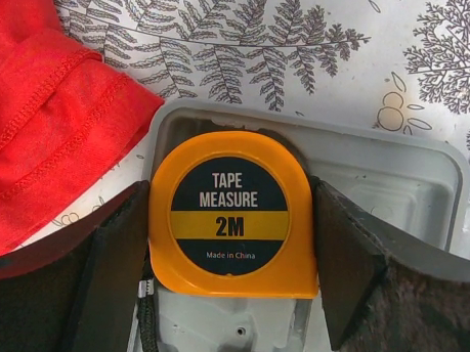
Quick check: the tape measure at (231, 198) wider than 3 centimetres?
Yes
